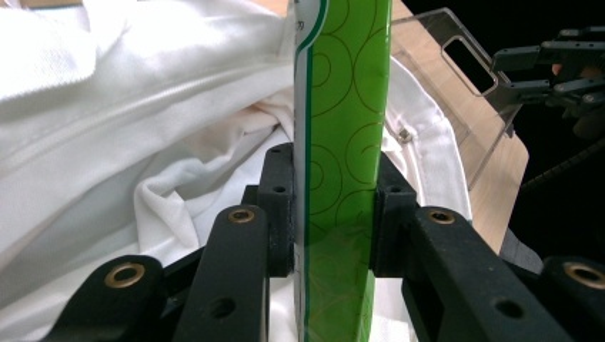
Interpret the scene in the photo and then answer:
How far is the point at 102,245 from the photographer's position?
16.2 centimetres

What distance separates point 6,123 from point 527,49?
39.8 cm

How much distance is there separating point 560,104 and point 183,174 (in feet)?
1.073

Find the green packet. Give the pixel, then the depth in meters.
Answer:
[343,143], 0.081 meters

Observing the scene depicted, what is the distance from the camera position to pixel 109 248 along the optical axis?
0.533ft

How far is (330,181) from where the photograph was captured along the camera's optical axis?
0.275 ft

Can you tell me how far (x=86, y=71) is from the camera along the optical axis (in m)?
0.103

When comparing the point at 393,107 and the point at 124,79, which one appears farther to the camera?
the point at 393,107

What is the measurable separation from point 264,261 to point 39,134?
0.112 meters

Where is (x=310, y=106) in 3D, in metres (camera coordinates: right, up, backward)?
(0.002, 0.017, -0.079)

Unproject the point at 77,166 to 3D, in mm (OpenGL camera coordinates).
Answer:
(-99, 2, -135)

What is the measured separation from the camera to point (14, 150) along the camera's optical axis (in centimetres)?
11.0

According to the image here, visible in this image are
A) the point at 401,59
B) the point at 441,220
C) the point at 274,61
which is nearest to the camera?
the point at 441,220

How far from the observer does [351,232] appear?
0.285 feet

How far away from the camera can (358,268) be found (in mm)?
90

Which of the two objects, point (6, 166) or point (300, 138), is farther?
point (6, 166)

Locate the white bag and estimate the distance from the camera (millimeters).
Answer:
[143, 143], 158 millimeters

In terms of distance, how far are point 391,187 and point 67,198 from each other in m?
0.136

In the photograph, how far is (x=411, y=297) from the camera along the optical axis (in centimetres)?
7.8
